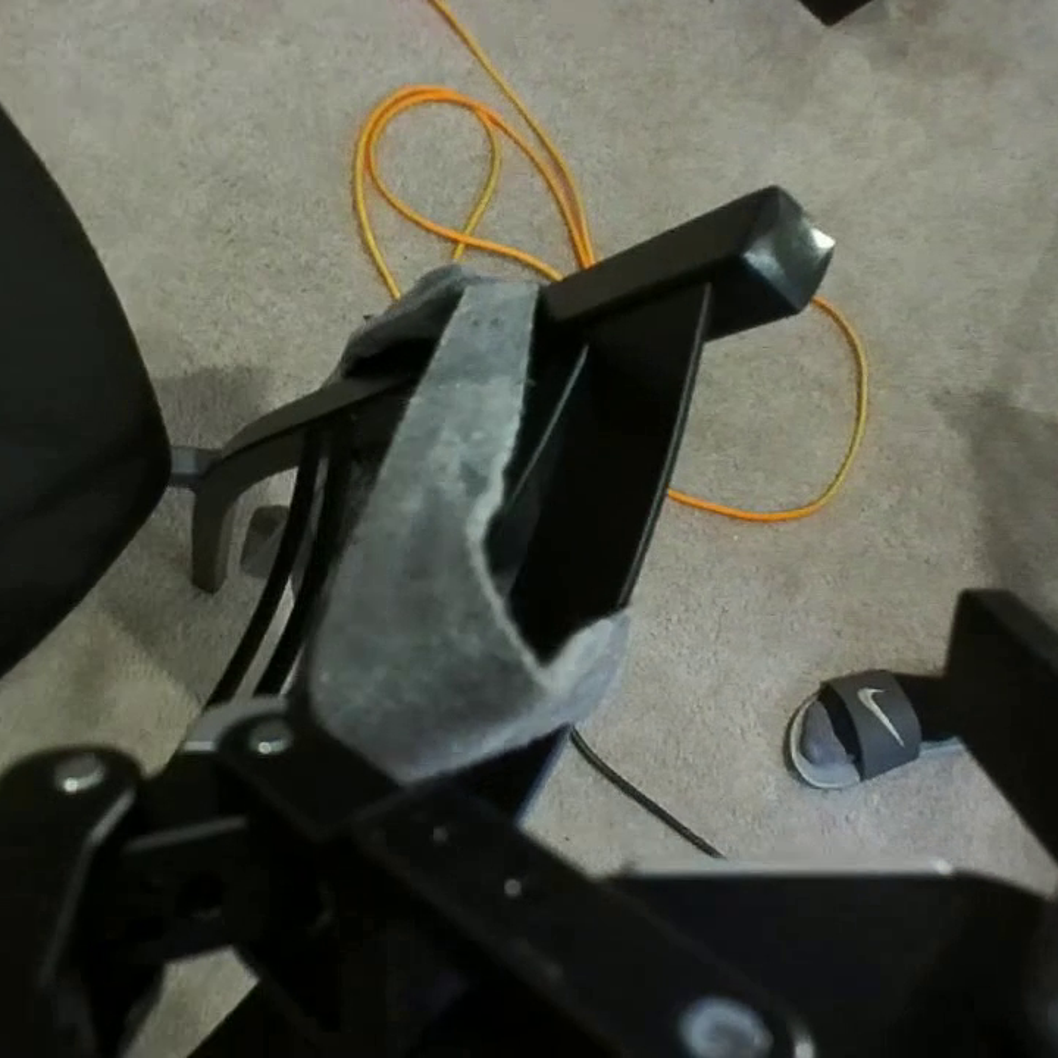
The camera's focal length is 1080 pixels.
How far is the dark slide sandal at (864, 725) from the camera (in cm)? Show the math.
Real span: about 11.5 cm
Edge pixels: (848, 676), (881, 774)
Span in the image = sqrt((881 - 848)^2 + (774 - 676)^2) = 103 px
Depth = focal length * real span / span in the image = 1080 * 11.5 / 103 = 120.6 cm
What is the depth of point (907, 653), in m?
1.347
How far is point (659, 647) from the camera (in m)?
1.235
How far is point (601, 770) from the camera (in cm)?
118.7
